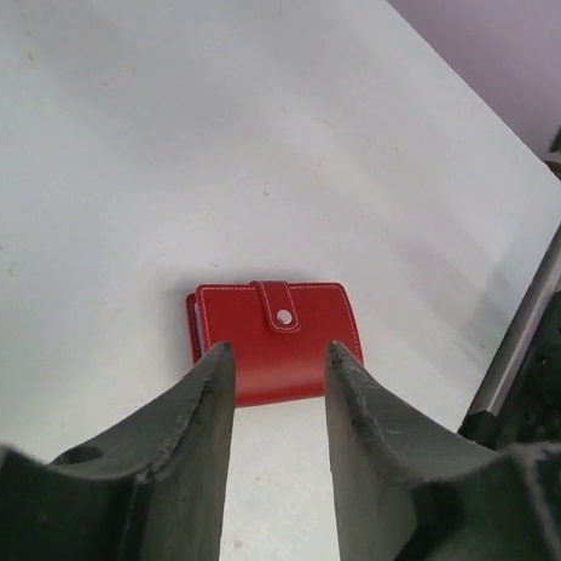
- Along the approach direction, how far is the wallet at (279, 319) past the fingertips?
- I'd say 4.2 inches.
